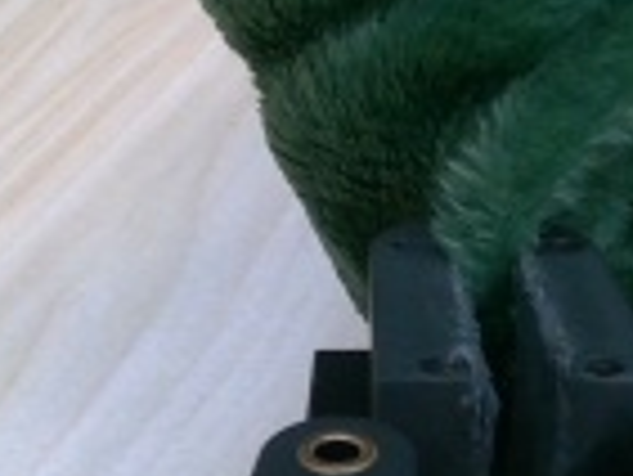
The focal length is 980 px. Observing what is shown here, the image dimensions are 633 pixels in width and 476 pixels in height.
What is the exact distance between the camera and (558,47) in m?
0.094

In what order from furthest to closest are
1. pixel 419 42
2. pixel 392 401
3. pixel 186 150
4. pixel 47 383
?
1. pixel 186 150
2. pixel 47 383
3. pixel 419 42
4. pixel 392 401

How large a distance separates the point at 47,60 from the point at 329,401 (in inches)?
8.23

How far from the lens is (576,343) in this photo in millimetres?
81

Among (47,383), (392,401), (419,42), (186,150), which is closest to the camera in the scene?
(392,401)

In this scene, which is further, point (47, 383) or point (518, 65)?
point (47, 383)

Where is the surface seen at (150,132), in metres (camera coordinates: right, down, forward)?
(-0.043, -0.028, 0.262)

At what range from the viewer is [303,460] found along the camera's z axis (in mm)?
72

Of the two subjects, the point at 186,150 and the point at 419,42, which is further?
the point at 186,150

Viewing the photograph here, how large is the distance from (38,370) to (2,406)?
0.011 meters

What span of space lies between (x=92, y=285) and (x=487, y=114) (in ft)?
0.509

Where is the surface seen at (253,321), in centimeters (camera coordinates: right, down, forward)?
(-1.4, 1.9, 23.0)

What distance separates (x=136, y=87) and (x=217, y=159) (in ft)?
0.111

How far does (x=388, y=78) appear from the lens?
10.4 centimetres

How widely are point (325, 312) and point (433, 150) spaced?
0.419ft

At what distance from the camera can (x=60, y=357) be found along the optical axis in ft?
0.732

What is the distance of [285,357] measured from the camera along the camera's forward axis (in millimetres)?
225

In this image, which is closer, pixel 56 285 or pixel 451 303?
pixel 451 303

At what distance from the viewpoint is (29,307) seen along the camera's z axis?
0.230m

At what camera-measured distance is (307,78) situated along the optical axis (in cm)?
11.5

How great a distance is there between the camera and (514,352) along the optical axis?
9.6cm

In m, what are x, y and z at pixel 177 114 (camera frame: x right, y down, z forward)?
(-0.037, -0.033, 0.266)

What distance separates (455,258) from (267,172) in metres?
0.160
